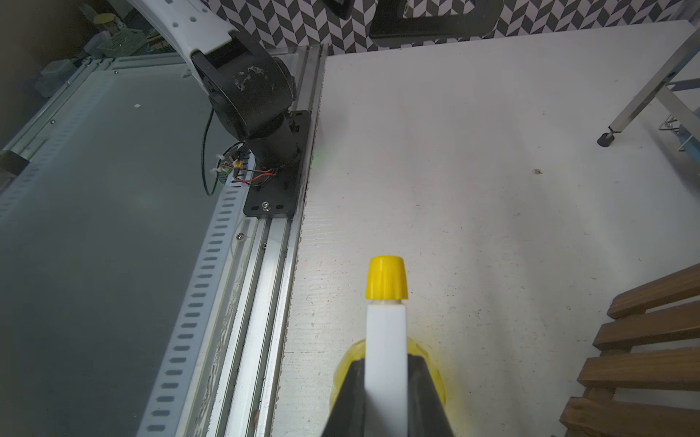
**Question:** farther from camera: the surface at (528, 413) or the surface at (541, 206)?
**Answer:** surface at (541, 206)

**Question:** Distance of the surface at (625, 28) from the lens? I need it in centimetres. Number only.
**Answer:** 47.3

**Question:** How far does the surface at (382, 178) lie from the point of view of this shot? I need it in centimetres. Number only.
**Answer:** 35.3

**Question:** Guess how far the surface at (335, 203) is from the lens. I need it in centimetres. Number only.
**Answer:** 33.8

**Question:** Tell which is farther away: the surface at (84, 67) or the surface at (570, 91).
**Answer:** surface at (84, 67)

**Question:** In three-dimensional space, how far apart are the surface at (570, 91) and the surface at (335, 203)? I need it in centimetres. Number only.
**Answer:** 42.5

